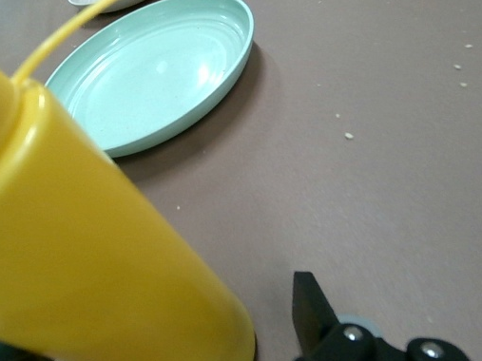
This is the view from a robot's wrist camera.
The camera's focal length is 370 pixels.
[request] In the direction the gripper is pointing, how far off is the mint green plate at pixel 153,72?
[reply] About 17.5 cm
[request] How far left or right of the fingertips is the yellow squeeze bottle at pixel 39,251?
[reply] 1.8 cm left
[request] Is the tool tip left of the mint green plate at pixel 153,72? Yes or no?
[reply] No
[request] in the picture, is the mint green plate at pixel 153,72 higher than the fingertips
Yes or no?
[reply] Yes
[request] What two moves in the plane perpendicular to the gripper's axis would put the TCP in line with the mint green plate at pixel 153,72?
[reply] 4.1 cm left / 10.5 cm up
